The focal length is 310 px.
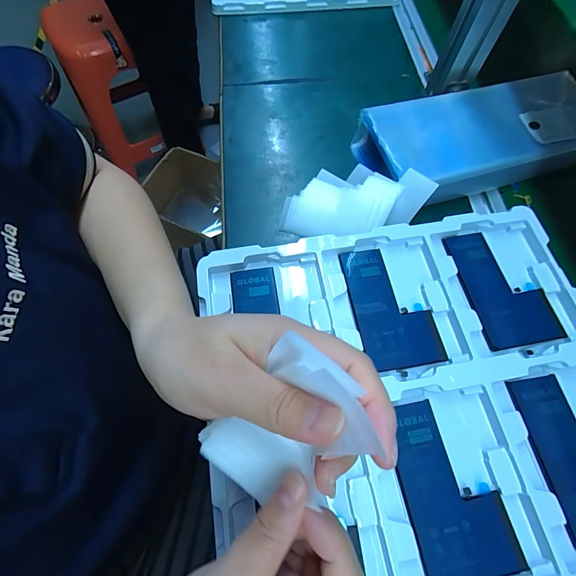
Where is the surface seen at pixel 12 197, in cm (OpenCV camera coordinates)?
(-15.8, -5.2, 17.9)

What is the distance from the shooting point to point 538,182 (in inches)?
16.17

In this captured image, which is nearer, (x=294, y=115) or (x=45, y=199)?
(x=45, y=199)

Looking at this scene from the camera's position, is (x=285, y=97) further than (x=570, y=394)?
Yes

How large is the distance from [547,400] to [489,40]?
0.411 meters

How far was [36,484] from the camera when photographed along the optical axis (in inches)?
6.37

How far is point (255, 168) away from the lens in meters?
0.396

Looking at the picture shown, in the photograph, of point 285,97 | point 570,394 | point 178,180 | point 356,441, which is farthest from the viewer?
point 178,180

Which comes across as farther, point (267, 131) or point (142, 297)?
point (267, 131)

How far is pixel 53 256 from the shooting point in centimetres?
20.2

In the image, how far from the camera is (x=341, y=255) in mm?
288

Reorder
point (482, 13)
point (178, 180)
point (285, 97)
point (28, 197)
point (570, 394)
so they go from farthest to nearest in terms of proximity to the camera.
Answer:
point (178, 180) → point (285, 97) → point (482, 13) → point (570, 394) → point (28, 197)

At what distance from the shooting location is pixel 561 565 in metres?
0.196

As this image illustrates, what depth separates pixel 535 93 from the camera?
1.273 ft

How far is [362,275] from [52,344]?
230 millimetres

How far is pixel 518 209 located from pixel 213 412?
0.328m

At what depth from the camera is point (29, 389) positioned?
0.167 meters

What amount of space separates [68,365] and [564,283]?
1.271ft

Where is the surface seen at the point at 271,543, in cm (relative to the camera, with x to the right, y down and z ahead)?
(-0.7, 11.5, 14.0)

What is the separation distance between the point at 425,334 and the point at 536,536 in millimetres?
144

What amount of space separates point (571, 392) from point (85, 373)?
35.1 centimetres

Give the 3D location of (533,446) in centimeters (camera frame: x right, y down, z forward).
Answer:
(17.8, 11.5, 22.6)

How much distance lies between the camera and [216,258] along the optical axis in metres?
0.276
